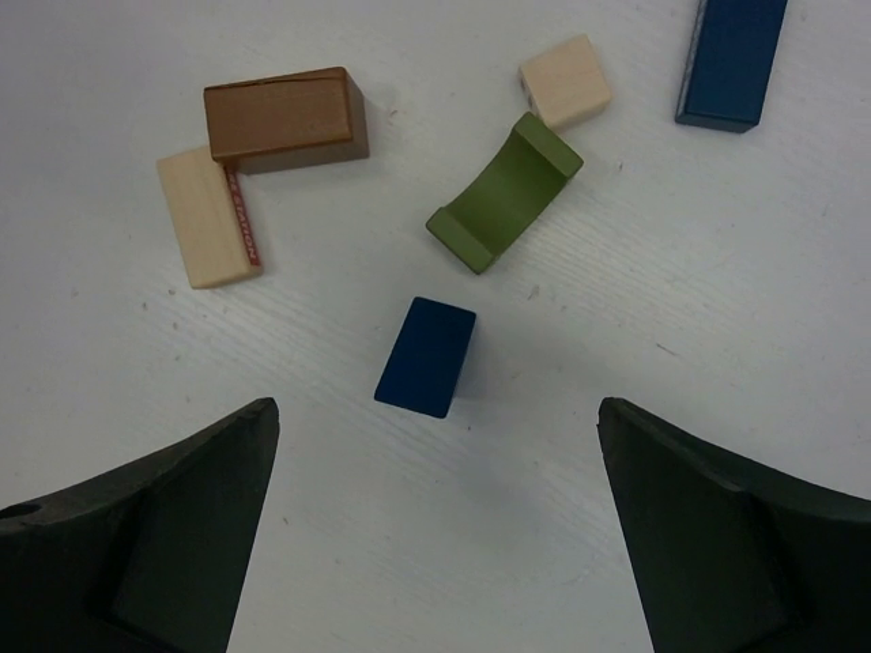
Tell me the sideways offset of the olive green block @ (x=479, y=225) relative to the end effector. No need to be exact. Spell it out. fifteen millimetres to the right
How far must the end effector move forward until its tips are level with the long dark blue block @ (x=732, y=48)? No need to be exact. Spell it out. one hundred thirty-eight millimetres
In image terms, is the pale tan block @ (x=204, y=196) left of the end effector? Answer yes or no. yes
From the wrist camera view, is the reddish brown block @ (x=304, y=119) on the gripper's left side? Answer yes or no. yes
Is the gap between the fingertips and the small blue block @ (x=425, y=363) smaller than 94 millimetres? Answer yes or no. yes
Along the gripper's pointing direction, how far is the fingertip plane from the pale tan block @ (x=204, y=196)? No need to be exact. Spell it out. one hundred nineteen millimetres
